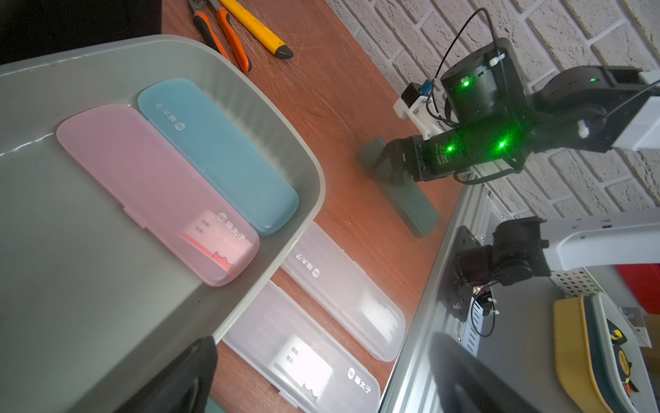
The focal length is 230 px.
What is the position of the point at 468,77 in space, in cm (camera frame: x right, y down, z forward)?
(16.6, -14.7, 26.8)

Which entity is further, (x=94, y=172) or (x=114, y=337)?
(x=94, y=172)

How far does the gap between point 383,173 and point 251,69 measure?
28.4cm

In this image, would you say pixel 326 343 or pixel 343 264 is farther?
pixel 343 264

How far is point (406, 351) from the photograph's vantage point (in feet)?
1.14

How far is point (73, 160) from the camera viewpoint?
9.00 inches

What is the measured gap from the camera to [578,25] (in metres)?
0.42

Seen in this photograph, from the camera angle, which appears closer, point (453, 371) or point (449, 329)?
point (453, 371)

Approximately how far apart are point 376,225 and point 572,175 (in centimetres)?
51.7

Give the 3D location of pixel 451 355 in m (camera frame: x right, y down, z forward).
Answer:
(0.044, 0.046, 0.079)

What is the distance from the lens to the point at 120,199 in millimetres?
228

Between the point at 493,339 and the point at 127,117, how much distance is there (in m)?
0.67

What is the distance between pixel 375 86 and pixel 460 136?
31.9cm

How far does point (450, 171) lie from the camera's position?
35.1 centimetres

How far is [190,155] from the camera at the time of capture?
274mm

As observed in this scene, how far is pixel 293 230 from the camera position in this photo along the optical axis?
0.27 metres

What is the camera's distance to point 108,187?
8.98 inches

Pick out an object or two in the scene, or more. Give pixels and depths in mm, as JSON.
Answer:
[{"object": "pink pencil case", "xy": [153, 190], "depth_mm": 244}]
